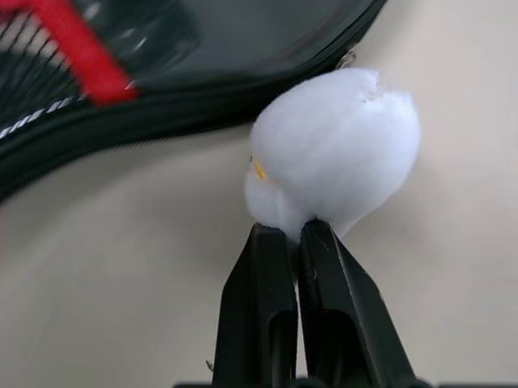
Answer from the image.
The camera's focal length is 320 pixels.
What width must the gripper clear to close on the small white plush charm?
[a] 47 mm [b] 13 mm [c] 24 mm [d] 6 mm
[a]
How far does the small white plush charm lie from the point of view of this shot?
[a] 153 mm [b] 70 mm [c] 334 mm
[b]
